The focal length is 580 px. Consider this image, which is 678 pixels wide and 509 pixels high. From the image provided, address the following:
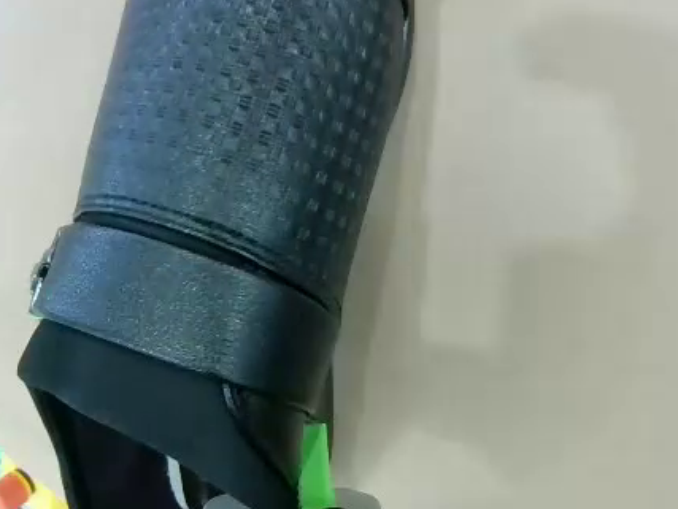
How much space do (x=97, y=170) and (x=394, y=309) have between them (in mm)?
108

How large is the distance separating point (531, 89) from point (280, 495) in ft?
0.411

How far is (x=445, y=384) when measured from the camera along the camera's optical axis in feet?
0.624

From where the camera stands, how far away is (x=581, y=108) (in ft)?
0.494

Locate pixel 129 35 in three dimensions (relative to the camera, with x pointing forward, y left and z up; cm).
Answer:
(12.3, 4.8, 5.3)

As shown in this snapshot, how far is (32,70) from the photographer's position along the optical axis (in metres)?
0.217

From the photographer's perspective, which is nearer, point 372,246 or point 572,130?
point 572,130

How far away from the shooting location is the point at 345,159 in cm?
12.4

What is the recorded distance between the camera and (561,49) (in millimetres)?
148

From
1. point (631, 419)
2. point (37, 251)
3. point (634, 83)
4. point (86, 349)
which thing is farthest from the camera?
point (37, 251)

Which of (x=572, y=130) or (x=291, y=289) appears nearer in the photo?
(x=291, y=289)

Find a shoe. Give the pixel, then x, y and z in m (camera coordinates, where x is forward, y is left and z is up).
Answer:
(254, 111), at (0.111, 0.016, 0.028)

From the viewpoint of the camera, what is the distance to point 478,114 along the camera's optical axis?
0.533 ft

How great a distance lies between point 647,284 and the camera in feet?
0.513

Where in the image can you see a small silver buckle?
(38, 279)

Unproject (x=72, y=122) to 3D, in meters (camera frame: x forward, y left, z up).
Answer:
(0.217, 0.109, 0.056)

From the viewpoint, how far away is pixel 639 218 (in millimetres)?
153

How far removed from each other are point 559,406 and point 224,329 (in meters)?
0.125

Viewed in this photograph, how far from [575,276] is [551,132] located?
4.3 centimetres
